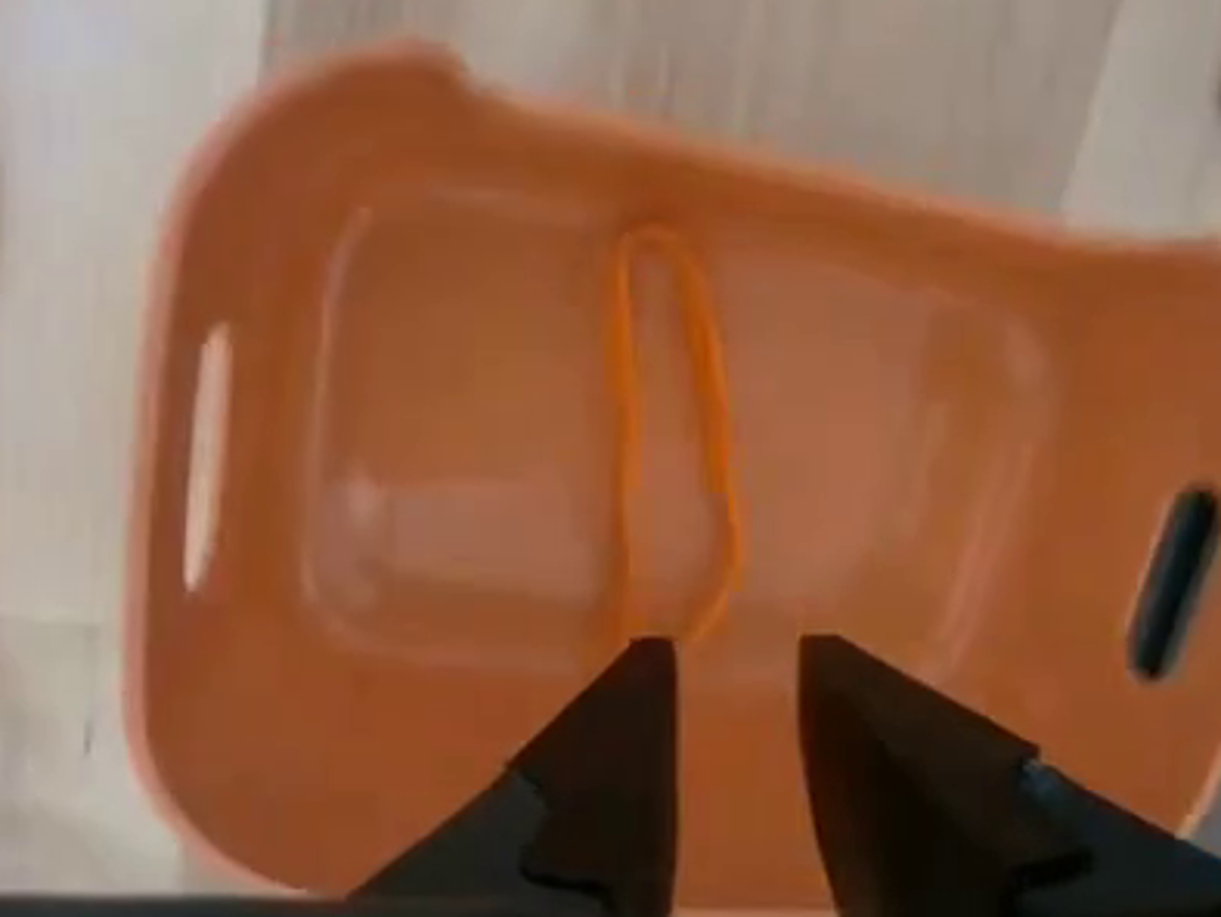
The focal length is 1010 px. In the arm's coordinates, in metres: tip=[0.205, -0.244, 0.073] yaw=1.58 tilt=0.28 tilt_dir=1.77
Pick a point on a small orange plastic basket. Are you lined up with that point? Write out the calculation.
Small orange plastic basket: at (667, 385)
Going straight down, the gripper lands at: (582, 505)
Offset right in the image ≈ 0.015 m
Offset up in the image ≈ 0.021 m
Image right, in the arm's axes = (cos(yaw), sin(yaw)) = (cos(1.58), sin(1.58)) = (-0.009, 1.000)
Image up, in the arm's axes = (-sin(yaw), cos(yaw)) = (-1.000, -0.009)
Move = offset right × image right + offset up × image up = 0.015 × (-0.009, 1.000) + 0.021 × (-1.000, -0.009) = (-0.021, 0.015) m
New position = tip + move = (0.205, -0.244) + (-0.021, 0.015) = (0.184, -0.229) m
Distance to move = √((-0.021)² + 0.015²) = 0.026 m
Lined up (within 0.02 m)? 0.026 ≥ 0.02, so no
